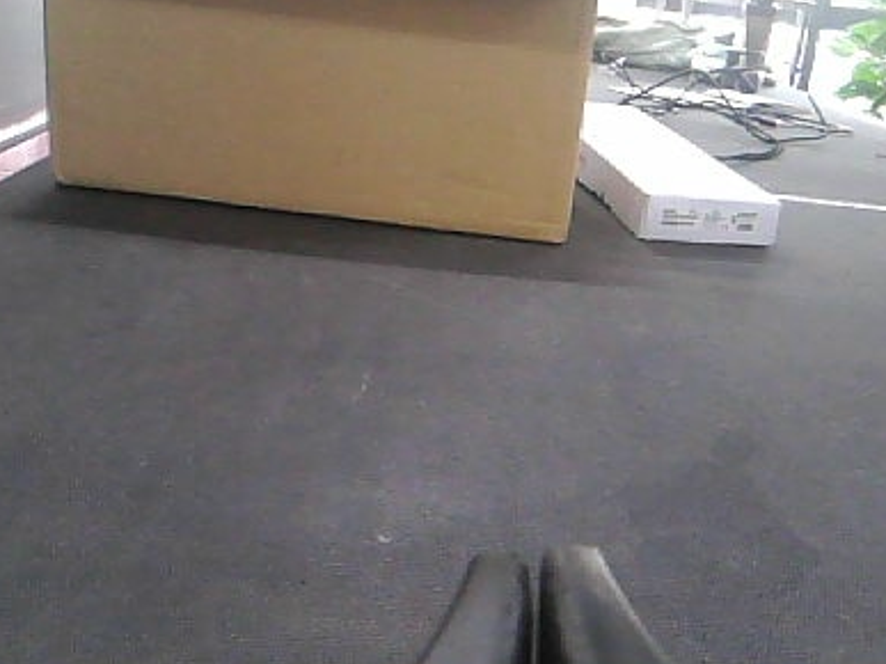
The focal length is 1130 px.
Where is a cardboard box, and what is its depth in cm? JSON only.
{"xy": [312, 65], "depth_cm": 94.1}
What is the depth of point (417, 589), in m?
0.461
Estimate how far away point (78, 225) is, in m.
0.887
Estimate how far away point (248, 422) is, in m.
0.592
